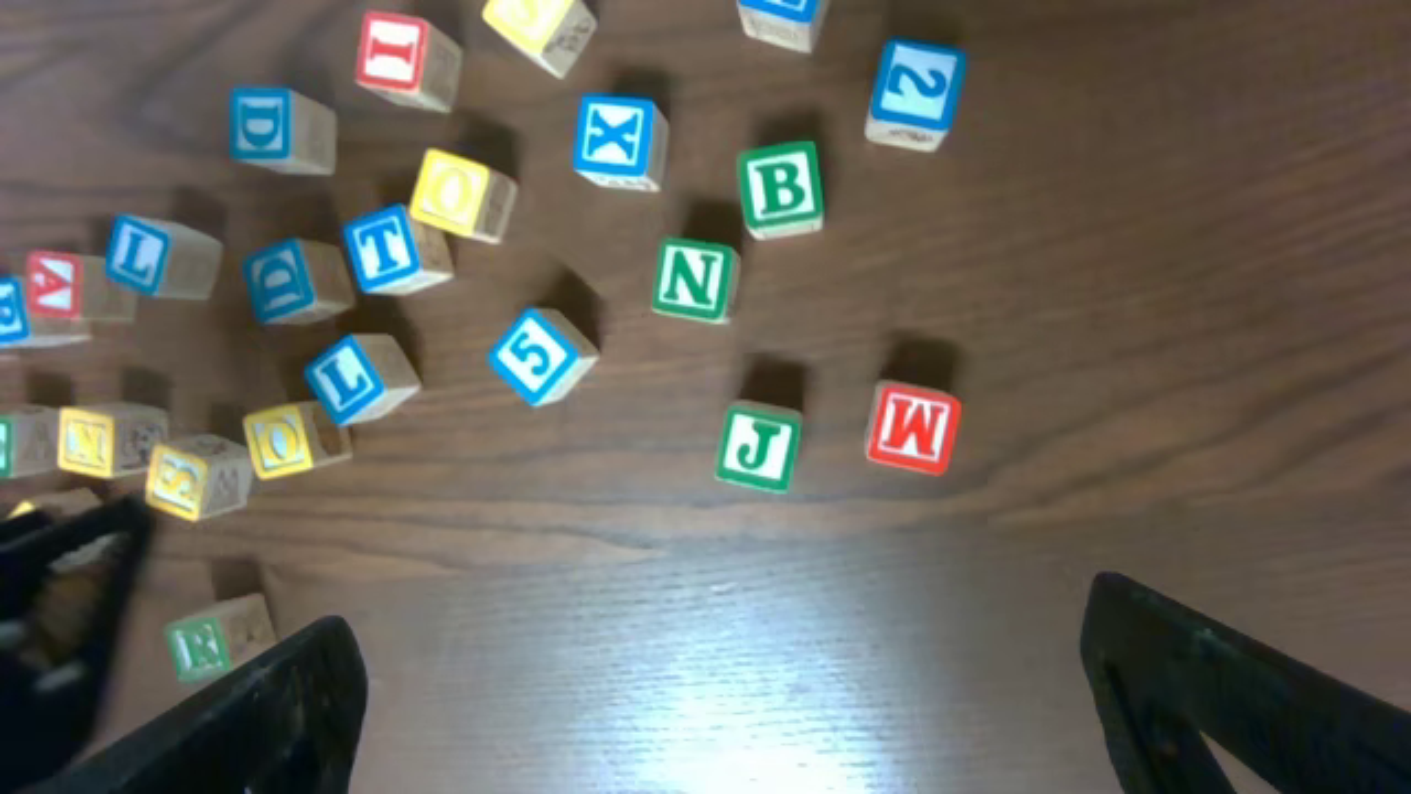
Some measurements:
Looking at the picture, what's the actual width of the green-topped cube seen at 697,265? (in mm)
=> about 31 millimetres
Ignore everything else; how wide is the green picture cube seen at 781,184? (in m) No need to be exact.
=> about 0.03 metres
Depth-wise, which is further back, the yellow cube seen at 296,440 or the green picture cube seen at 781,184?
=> the yellow cube
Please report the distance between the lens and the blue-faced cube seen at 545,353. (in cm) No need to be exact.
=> about 29 centimetres
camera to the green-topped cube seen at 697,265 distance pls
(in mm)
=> about 281 millimetres
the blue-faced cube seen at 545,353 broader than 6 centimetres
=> no
